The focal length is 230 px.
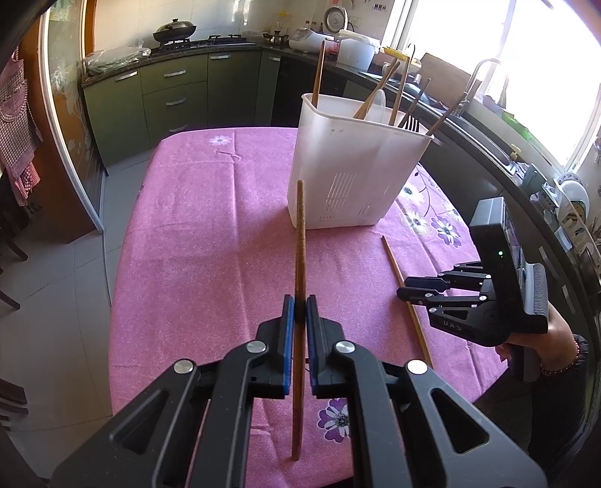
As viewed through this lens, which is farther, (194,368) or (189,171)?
(189,171)

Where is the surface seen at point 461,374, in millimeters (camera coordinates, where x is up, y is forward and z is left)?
(-164, 206, -208)

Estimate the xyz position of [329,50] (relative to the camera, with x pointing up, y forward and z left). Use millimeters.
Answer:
(1247, 1070, -196)

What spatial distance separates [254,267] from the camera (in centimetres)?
25.4

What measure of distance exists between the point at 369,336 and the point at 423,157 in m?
0.777

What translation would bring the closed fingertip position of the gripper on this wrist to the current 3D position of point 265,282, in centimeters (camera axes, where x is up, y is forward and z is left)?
(-0.5, 11.5, 3.5)

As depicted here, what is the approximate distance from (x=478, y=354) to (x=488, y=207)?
8.75 inches

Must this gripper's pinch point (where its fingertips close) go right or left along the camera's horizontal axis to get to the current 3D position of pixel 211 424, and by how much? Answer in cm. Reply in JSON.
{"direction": "left", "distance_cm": 2.2}

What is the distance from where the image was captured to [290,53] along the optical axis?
3.371ft

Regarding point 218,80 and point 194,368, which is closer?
point 194,368

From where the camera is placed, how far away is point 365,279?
269mm

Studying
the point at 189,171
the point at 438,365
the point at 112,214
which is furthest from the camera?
the point at 112,214

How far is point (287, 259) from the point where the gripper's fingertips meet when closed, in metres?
0.138

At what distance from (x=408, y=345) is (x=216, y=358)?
20.6cm

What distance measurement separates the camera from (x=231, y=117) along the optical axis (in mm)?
1589

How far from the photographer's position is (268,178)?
1.142 feet

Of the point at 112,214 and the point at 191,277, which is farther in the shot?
the point at 112,214

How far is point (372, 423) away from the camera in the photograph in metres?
0.045

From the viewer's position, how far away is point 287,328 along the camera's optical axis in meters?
0.093

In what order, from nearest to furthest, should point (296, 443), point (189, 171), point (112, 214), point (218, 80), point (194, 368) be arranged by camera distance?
point (194, 368) → point (296, 443) → point (189, 171) → point (112, 214) → point (218, 80)

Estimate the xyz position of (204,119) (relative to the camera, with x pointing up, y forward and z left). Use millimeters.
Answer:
(967, 1466, 715)

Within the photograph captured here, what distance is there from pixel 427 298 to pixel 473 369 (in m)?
0.150

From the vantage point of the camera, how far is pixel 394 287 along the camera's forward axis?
270 millimetres

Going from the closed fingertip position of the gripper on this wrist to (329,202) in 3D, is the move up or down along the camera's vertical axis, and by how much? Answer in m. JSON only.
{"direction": "up", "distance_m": 0.084}

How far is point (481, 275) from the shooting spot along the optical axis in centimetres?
19.6

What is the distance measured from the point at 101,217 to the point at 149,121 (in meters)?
0.738

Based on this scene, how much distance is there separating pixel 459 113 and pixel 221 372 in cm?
133.2
